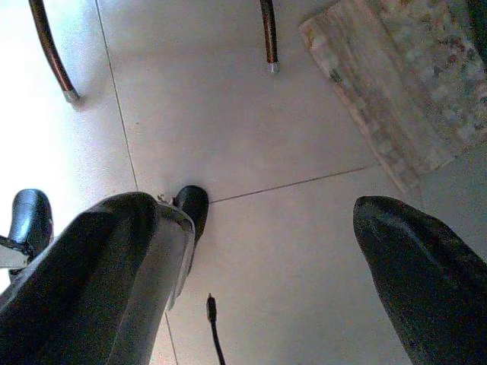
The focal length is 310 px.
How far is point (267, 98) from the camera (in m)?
0.622
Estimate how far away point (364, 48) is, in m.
0.644
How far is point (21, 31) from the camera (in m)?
0.577
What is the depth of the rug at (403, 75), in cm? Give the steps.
Real size ≈ 31.1 cm
Edge pixels: (350, 110), (471, 31)
Apparent size = sqrt((471 - 350)^2 + (110 - 31)^2) = 145 px
Distance = focal length * real size / apparent size = 310 * 31.1 / 145 = 66.5 cm
